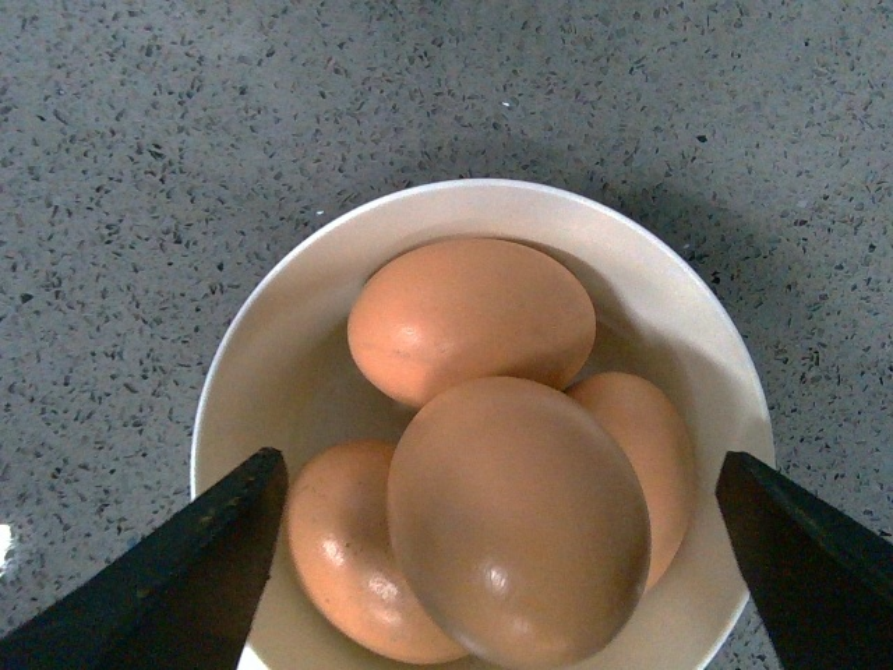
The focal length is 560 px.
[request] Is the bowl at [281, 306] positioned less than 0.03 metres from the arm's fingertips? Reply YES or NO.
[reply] NO
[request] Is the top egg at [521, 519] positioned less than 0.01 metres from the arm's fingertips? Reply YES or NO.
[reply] NO
